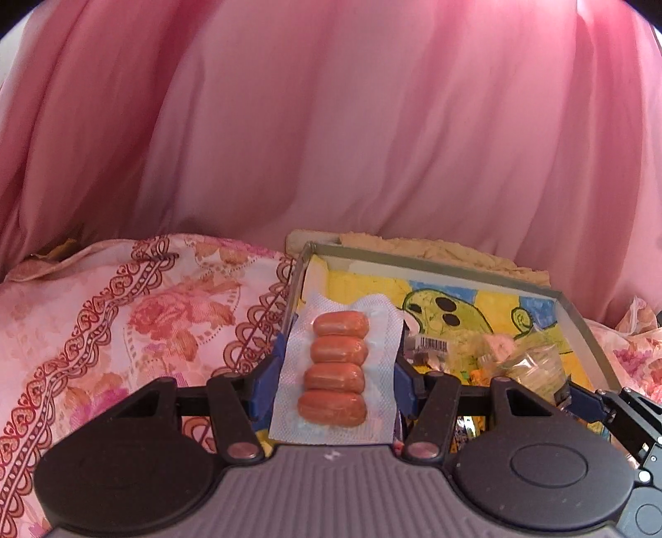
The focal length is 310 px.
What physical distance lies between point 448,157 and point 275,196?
25.5 cm

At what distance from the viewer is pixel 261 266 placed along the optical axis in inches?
12.18

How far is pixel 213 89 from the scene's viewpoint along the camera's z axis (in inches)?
10.39

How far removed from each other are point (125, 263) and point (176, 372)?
0.620ft

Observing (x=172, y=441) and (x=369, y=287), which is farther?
(x=369, y=287)

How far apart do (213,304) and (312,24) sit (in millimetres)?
339

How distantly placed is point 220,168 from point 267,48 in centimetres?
16.0

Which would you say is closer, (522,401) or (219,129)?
(522,401)

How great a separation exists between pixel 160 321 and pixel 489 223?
0.473 m

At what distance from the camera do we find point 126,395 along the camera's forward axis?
0.175 metres

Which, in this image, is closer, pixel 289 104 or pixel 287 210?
pixel 289 104

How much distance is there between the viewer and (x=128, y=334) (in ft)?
0.734

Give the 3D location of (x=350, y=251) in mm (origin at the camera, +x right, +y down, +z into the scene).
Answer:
(18, -38, 331)

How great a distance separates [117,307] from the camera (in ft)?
0.826

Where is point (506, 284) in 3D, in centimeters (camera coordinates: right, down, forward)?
(22.0, -0.4, 34.7)

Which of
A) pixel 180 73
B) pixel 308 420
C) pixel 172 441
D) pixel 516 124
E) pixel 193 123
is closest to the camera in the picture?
pixel 172 441

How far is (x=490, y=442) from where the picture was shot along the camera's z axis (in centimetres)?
5.8

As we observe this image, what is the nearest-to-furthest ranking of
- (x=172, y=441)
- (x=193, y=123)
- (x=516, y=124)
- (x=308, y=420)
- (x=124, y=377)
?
(x=172, y=441), (x=308, y=420), (x=124, y=377), (x=193, y=123), (x=516, y=124)

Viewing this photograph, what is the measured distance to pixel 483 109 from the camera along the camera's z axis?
32.8cm

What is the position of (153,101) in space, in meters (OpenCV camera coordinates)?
(-0.231, -0.238, 0.288)

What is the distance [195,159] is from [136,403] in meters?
0.336

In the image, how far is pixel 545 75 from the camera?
268 millimetres

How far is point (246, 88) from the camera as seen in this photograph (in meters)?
0.282
